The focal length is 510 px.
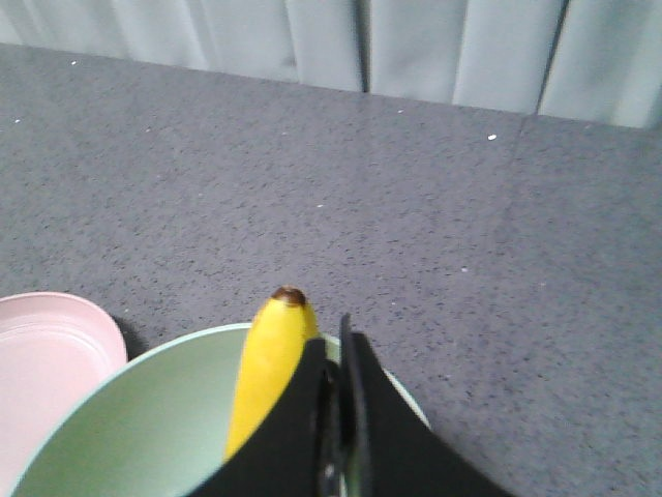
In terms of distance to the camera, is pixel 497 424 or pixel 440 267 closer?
pixel 497 424

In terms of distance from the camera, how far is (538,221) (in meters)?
0.447

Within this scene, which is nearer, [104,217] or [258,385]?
[258,385]

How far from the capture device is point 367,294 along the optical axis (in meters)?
0.407

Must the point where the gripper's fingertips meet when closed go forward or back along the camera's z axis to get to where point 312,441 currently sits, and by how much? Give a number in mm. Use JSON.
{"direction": "back", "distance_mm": 43}

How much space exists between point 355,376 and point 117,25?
74.6cm

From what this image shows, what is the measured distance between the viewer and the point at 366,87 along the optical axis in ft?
2.025

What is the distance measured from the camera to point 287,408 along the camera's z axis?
0.083 metres

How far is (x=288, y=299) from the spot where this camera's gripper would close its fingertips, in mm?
128

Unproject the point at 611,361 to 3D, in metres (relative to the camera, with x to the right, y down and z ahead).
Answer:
(0.193, 0.085, 0.349)

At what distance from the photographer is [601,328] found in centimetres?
36.7

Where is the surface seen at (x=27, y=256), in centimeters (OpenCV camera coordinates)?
(-27.8, 1.8, 47.5)

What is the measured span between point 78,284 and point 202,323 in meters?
0.128

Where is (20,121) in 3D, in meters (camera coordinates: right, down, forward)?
(-0.390, -0.145, 0.651)

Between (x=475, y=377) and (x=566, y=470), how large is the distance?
0.074m

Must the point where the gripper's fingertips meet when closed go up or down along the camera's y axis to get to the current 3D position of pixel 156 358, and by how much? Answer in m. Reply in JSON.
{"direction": "down", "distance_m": 0.033}

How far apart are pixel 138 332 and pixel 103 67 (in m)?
0.485

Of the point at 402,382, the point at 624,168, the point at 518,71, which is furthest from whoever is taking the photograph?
the point at 518,71

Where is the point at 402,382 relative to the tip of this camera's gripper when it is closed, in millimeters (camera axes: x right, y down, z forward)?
(49, 68, 235)

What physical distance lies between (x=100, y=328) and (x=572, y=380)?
0.335 m

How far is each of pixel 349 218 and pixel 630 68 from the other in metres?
0.305

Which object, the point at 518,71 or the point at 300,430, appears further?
the point at 518,71

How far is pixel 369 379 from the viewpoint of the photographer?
3.59 inches

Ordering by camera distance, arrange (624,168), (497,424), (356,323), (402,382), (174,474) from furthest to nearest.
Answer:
(624,168), (356,323), (402,382), (497,424), (174,474)

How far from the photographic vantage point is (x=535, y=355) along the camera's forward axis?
0.357 metres

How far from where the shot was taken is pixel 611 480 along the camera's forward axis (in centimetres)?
29.6

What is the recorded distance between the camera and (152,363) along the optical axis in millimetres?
272
